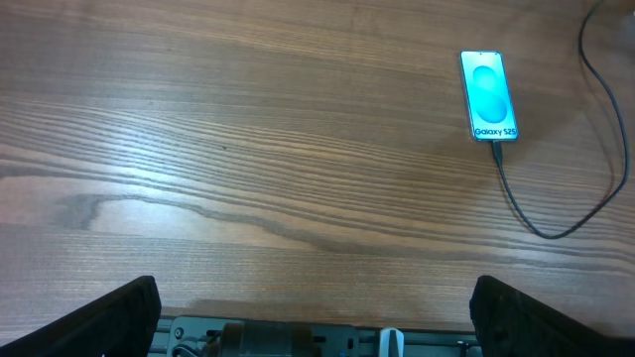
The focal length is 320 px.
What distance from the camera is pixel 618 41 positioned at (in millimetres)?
541

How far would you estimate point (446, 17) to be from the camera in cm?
50.7

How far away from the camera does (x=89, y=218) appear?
371 millimetres

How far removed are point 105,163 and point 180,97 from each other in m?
0.121

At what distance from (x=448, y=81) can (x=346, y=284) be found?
32.8 centimetres

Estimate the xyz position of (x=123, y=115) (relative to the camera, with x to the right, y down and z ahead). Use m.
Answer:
(-0.247, -0.081, 0.404)

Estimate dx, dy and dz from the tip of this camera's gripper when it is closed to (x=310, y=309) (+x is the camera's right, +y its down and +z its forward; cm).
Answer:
(-0.9, 12.0, 28.4)

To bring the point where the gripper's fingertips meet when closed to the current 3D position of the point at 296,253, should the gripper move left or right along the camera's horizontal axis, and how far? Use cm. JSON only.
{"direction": "left", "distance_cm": 2.6}

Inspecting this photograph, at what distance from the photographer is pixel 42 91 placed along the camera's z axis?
0.398 meters

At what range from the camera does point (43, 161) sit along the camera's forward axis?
379 millimetres

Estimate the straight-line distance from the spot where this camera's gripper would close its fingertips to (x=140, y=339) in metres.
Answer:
0.049

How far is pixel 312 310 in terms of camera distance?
37.9 centimetres

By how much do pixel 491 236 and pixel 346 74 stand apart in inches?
11.73

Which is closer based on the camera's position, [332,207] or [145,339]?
[145,339]

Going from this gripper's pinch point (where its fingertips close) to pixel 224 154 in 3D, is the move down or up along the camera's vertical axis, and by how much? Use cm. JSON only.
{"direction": "up", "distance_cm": 6.6}

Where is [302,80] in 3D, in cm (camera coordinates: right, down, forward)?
(-2.3, -13.7, 44.7)

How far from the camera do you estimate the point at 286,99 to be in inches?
17.22

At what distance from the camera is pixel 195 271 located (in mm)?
373

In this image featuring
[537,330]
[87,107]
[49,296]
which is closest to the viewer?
[537,330]

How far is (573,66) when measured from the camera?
1.693 feet

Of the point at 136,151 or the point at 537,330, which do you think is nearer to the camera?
the point at 537,330

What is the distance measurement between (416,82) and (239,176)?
286mm

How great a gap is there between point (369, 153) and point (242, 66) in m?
0.210

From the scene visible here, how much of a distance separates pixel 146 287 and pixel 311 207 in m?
0.322

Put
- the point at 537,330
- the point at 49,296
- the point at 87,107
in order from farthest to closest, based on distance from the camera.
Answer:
the point at 87,107, the point at 49,296, the point at 537,330

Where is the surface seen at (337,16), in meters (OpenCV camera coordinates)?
(0.029, -0.245, 0.480)
